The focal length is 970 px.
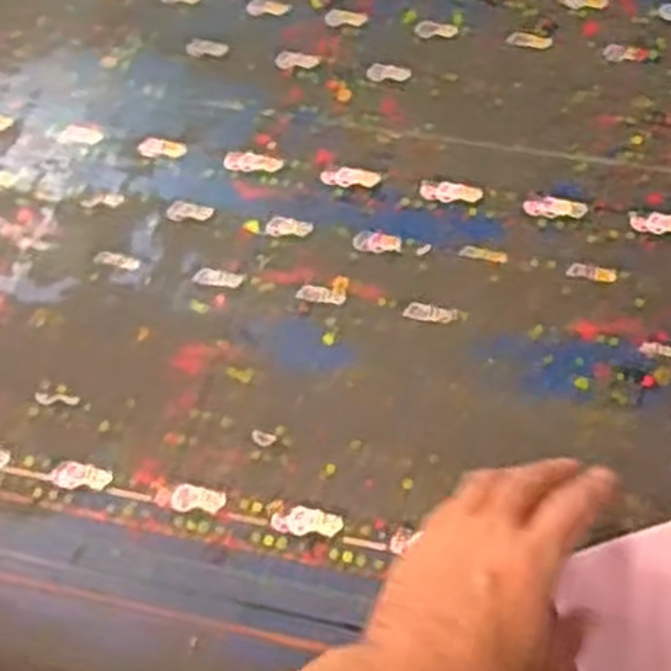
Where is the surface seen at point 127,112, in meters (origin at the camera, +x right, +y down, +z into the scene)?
(-0.165, -0.180, 0.796)

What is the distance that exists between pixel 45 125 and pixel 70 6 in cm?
13.2

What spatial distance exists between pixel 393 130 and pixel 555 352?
22.4 cm

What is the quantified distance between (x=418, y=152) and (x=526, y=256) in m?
0.123

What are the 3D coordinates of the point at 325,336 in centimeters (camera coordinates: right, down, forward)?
(-0.6, 0.0, 67.1)

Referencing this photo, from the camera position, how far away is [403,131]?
2.427 ft

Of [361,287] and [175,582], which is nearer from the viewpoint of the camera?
[175,582]

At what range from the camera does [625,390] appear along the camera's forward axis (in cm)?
62.0

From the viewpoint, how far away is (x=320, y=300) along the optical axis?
0.683 metres

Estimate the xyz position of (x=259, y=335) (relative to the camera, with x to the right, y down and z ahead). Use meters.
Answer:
(-0.050, -0.001, 0.680)

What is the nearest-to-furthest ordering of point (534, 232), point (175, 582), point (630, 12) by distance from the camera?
point (175, 582)
point (534, 232)
point (630, 12)

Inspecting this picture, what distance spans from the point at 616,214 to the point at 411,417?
0.686ft

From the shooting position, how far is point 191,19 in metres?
0.825

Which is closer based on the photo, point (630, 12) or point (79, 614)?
point (79, 614)

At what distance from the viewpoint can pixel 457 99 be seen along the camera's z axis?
74.8 cm

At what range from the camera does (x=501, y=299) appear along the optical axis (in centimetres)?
66.5

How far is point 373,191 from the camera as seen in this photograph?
0.721 meters

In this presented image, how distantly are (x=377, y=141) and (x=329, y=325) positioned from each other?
0.523 ft

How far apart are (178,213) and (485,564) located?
386mm

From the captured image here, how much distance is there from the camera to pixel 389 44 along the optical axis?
0.782 metres

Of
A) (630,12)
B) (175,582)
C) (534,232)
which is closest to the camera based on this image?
(175,582)

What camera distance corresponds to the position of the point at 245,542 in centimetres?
62.4

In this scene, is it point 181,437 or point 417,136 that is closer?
point 181,437
